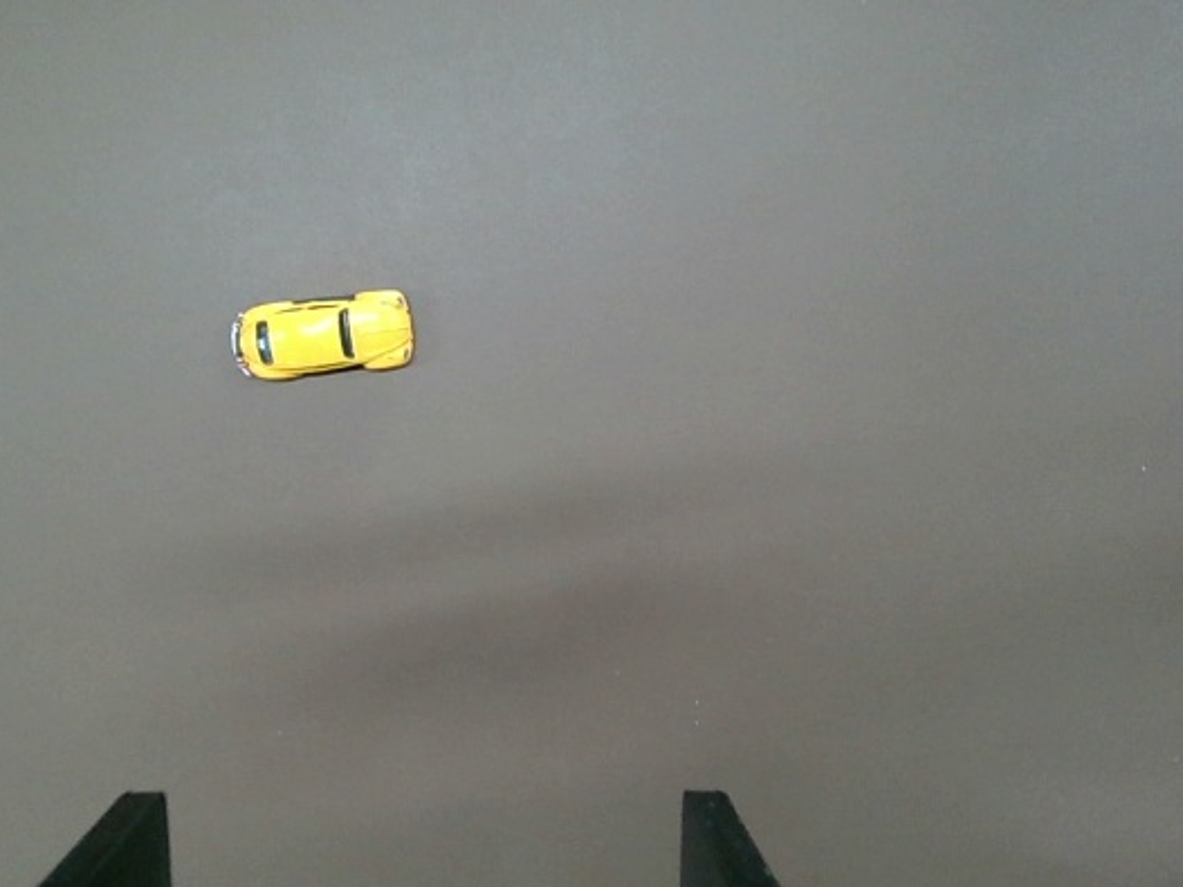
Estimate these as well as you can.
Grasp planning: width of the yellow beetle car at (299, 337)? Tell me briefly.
Somewhere near 0.043 m.
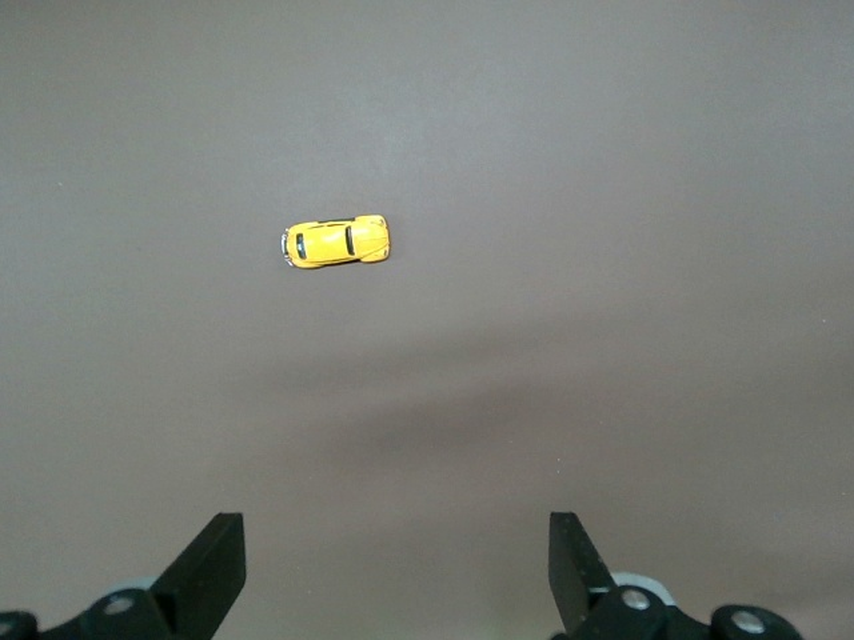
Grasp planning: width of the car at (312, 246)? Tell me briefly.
Somewhere near 0.044 m.
